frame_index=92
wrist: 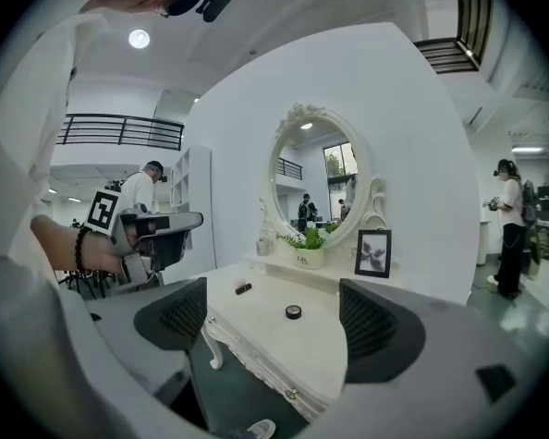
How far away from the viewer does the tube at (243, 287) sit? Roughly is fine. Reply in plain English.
The tube at (243, 287) lies at roughly 0.55 metres from the camera.
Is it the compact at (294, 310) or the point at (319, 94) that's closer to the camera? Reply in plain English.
In the comparison between the compact at (294, 310) and the point at (319, 94), the closer to the camera is the compact at (294, 310).
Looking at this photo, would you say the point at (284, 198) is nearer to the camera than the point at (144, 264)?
Nope.
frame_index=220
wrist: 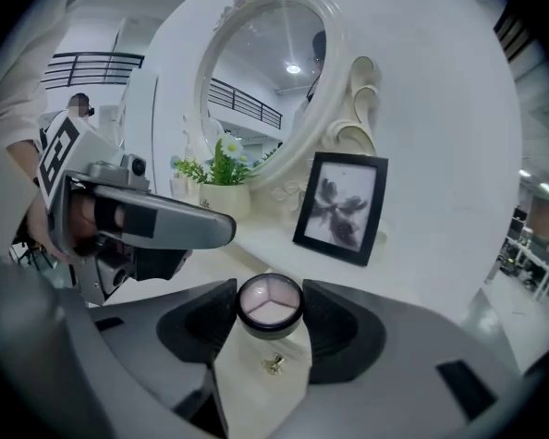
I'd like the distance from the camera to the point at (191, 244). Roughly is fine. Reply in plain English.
From the lens, the point at (191, 244) is about 0.09 metres away.
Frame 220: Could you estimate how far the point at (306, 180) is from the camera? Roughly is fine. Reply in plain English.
The camera's distance to the point at (306, 180) comes out to 0.26 metres.
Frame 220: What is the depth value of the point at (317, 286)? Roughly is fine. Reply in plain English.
The depth of the point at (317, 286) is 0.08 metres.
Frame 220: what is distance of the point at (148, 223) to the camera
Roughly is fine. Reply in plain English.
Seen from the camera, the point at (148, 223) lies at a depth of 0.07 metres.
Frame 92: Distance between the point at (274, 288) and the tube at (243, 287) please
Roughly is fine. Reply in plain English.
The distance of the point at (274, 288) from the tube at (243, 287) is about 0.13 metres.
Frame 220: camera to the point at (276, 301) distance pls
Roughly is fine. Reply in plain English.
Judging by eye, the point at (276, 301) is 0.09 metres from the camera.
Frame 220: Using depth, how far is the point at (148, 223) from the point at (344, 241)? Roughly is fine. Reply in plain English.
As the crow flies, the point at (148, 223) to the point at (344, 241) is 0.22 metres.
